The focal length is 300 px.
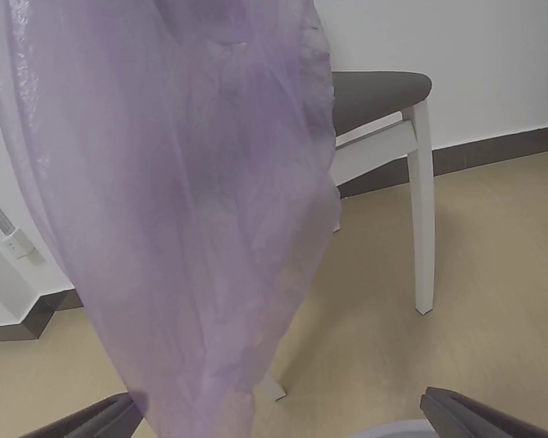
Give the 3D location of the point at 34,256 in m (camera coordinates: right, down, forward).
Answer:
(-0.826, 0.112, 0.846)

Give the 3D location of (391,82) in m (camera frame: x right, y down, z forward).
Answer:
(0.136, -0.162, 0.319)

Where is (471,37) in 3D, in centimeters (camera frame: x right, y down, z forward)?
(55.0, -52.6, 67.4)

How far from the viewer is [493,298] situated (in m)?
0.496

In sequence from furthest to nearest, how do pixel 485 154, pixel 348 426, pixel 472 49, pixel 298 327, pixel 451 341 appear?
1. pixel 485 154
2. pixel 472 49
3. pixel 298 327
4. pixel 451 341
5. pixel 348 426

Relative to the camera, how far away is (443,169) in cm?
89.6

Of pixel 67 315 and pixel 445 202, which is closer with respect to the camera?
pixel 445 202

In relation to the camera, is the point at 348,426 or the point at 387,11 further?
the point at 387,11

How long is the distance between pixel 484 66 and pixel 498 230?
490 millimetres

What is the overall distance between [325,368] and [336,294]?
0.614ft

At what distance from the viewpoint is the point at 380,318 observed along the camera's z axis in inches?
22.12

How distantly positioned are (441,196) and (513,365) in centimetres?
54.9

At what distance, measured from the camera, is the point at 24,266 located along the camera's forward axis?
876 mm

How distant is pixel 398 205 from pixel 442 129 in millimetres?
285

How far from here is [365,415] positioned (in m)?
0.413

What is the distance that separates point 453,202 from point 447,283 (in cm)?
31.3

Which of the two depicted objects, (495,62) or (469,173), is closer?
(495,62)

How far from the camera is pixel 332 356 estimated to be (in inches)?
20.70

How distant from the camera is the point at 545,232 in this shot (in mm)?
566

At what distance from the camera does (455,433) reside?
0.204ft

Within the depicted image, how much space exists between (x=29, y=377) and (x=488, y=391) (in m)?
1.253

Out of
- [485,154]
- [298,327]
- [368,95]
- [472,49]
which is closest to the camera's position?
[368,95]

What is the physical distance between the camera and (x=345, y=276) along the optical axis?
2.263 ft
